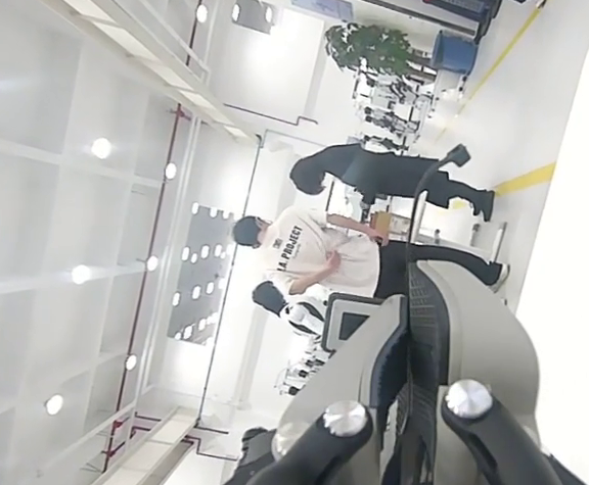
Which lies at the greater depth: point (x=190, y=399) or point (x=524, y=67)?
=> point (x=190, y=399)
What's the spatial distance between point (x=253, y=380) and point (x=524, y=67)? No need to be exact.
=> 5.9 meters
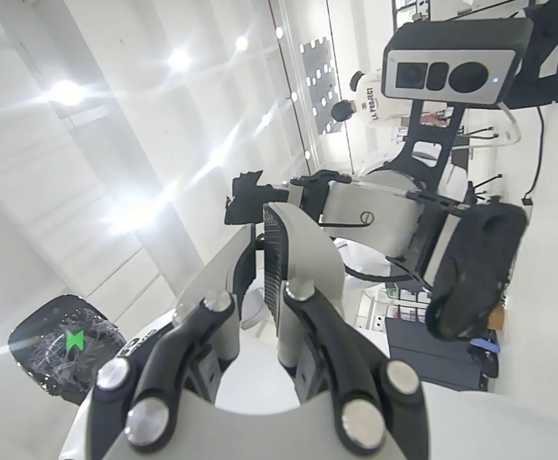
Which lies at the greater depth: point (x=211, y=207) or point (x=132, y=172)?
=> point (x=211, y=207)
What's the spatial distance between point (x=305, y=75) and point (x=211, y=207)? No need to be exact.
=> 4.1 meters
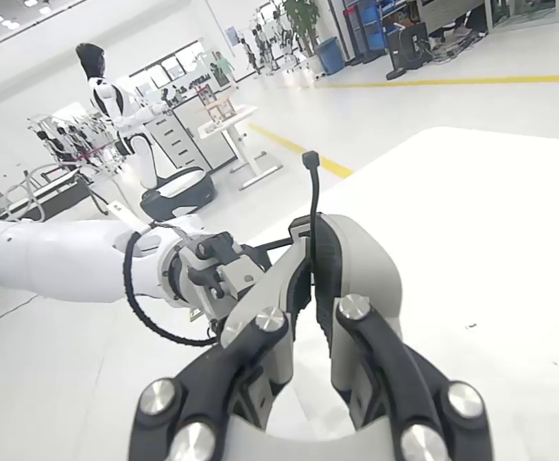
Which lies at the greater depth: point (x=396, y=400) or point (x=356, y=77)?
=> point (x=356, y=77)
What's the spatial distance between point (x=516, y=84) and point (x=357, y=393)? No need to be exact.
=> 2.9 meters
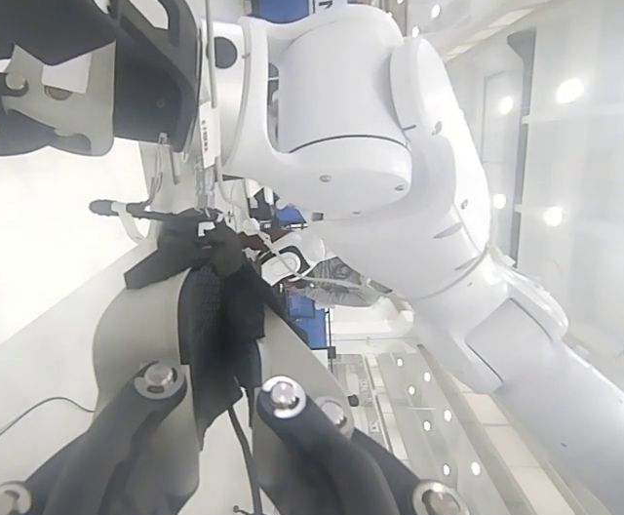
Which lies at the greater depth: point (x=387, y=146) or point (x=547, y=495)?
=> point (x=547, y=495)
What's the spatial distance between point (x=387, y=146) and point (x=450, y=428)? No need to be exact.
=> 6.3 meters
